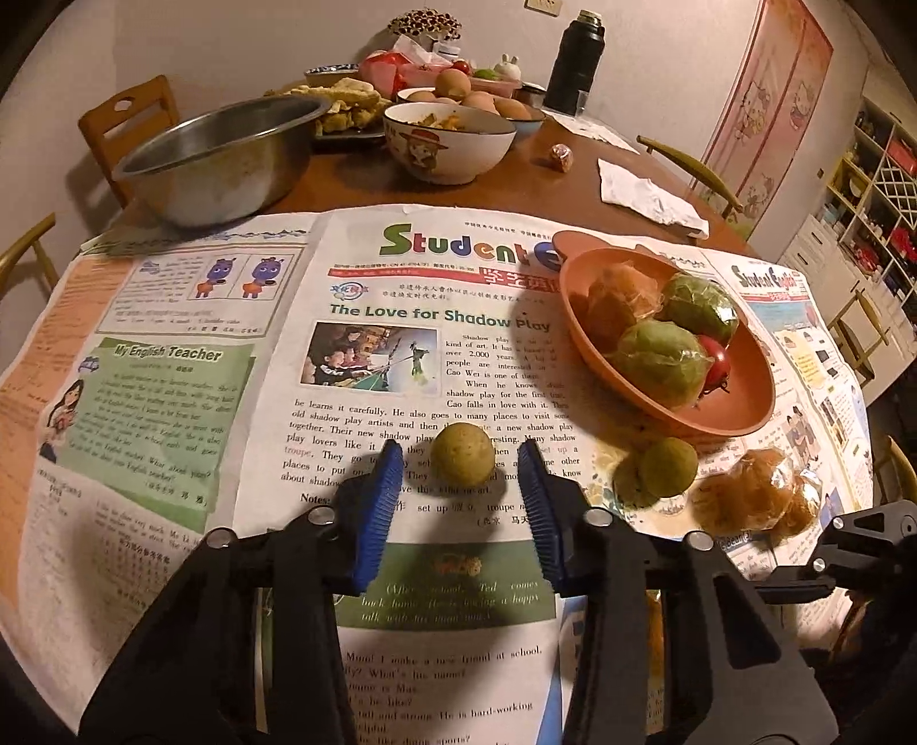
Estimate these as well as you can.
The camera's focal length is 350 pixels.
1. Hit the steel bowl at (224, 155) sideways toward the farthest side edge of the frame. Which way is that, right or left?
right
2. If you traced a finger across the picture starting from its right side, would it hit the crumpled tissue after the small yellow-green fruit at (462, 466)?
no
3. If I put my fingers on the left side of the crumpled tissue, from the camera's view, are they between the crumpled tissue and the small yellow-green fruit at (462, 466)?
yes
